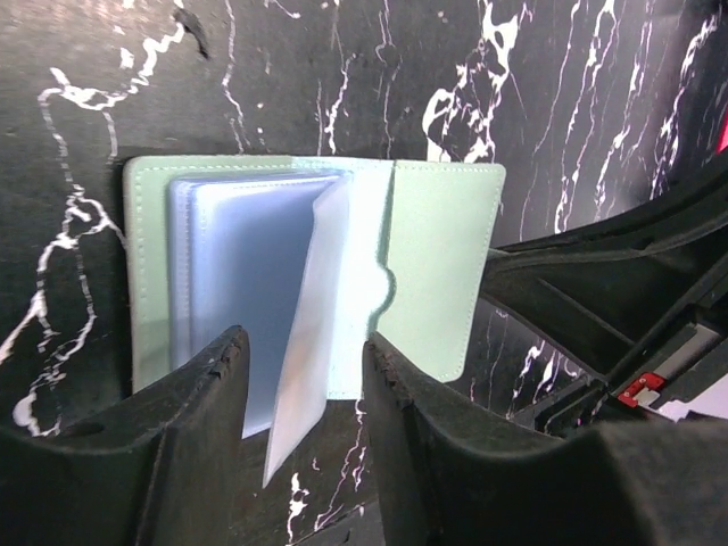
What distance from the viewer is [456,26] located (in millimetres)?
207

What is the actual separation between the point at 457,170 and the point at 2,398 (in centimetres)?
17.7

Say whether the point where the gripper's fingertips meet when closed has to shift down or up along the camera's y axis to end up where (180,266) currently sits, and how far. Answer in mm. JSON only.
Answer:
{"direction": "up", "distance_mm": 21}

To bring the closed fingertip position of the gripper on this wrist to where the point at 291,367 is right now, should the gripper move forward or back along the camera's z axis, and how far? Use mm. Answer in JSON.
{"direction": "forward", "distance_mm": 37}

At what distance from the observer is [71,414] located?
0.140 m

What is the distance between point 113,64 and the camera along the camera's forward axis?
0.397ft

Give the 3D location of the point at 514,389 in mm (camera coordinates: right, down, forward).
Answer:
(107, 84, 363)

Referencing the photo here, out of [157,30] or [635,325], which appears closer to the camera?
[157,30]

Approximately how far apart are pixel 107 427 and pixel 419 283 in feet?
0.524

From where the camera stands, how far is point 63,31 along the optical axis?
0.111 meters

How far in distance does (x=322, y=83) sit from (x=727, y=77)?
0.457m

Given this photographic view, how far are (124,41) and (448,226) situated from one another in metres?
0.139

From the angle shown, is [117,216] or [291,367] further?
[291,367]

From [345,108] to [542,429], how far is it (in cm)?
33.8

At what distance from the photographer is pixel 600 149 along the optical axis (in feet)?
1.104

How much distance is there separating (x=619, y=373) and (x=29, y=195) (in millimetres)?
233

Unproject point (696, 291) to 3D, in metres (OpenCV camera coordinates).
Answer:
(0.125, 0.007, 0.199)

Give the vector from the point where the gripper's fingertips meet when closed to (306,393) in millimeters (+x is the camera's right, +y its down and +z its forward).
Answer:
(-5, 30, 53)

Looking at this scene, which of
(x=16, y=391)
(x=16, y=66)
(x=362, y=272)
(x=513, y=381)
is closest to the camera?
(x=16, y=66)

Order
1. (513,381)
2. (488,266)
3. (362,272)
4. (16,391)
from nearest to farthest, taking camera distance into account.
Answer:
(16,391)
(362,272)
(488,266)
(513,381)

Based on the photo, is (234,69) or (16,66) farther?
(234,69)

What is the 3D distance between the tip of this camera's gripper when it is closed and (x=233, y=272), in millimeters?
31

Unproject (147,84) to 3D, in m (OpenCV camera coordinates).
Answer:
(-0.059, -0.052, 0.129)

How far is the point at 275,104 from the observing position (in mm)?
159

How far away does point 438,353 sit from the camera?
23.6 centimetres

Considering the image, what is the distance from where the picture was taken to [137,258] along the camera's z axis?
136 millimetres

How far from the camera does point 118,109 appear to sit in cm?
12.5
